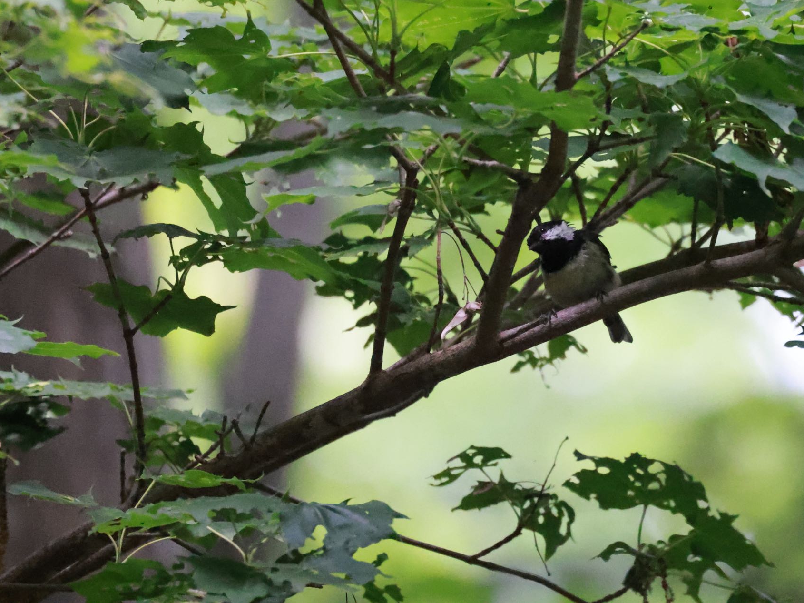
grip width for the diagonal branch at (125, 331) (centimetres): 0.8
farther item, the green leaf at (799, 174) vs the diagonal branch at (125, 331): diagonal branch
